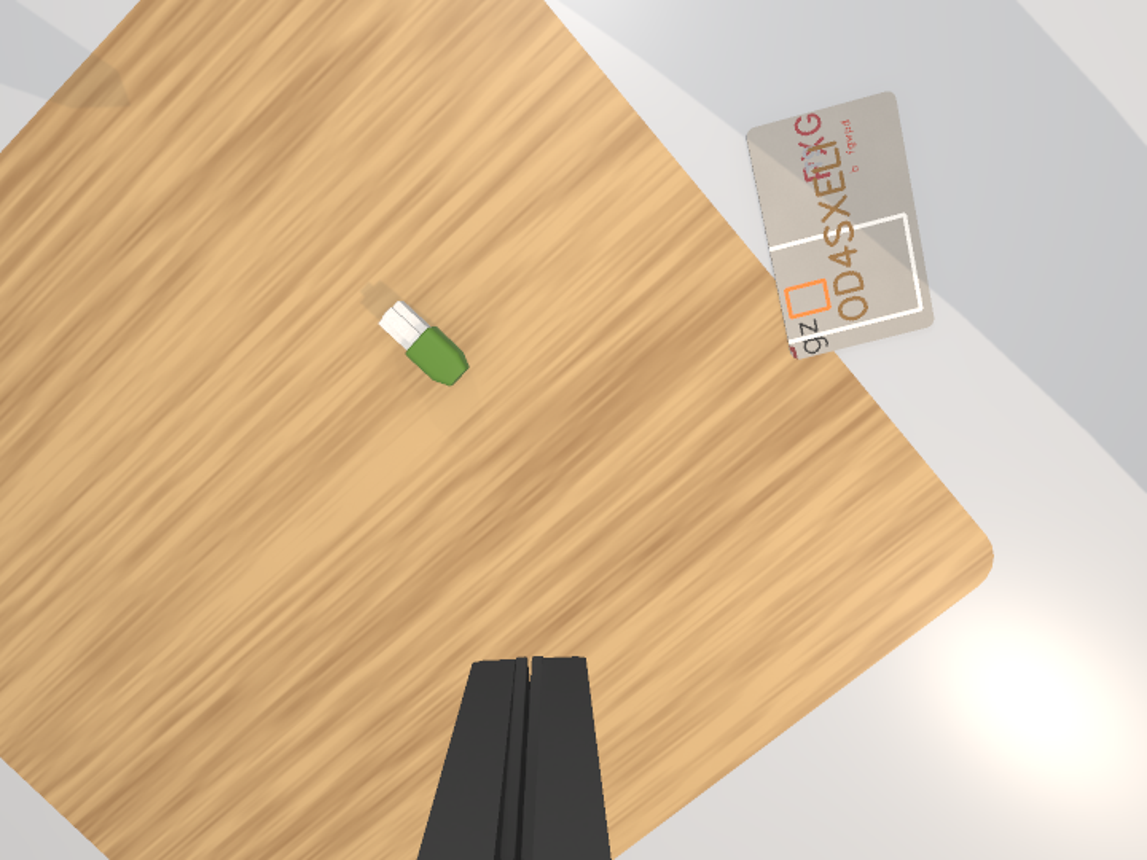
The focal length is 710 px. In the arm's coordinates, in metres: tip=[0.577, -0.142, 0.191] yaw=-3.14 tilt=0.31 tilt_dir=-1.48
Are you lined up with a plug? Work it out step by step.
Plug: at (426, 344)
Where the gripper would land: (570, 460)
Error right in the image: about -0.050 m
Error up in the image: about 0.048 m
Image right, in the arm's axes = (cos(yaw), sin(yaw)) = (cos(-3.14), sin(-3.14)) = (-1.000, -0.002)
Image up, in the arm's axes = (-sin(yaw), cos(yaw)) = (0.002, -1.000)
Move = error right * image right + error up * image up = -0.050 * (-1.000, -0.002) + 0.048 * (0.002, -1.000) = (0.050, -0.048) m
New position = tip + move = (0.577, -0.142) + (0.050, -0.048) = (0.627, -0.190) m
Length of the move = sqrt(0.050^2 + (-0.048)^2) = 0.069 m
Lined up (within 0.02 m)? 0.069 >= 0.02, so no
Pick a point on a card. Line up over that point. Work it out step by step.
Card: at (841, 225)
Where the gripper would land: (570, 460)
Error right in the image: about 0.104 m
Error up in the image: about 0.084 m
Image right, in the arm's axes = (cos(yaw), sin(yaw)) = (cos(-3.14), sin(-3.14)) = (-1.000, -0.002)
Image up, in the arm's axes = (-sin(yaw), cos(yaw)) = (0.002, -1.000)
Move = error right * image right + error up * image up = 0.104 * (-1.000, -0.002) + 0.084 * (0.002, -1.000) = (-0.104, -0.084) m
New position = tip + move = (0.577, -0.142) + (-0.104, -0.084) = (0.473, -0.226) m
Length of the move = sqrt((-0.104)^2 + (-0.084)^2) = 0.134 m
Already lined up (within 0.02 m)? 0.134 >= 0.02, so no
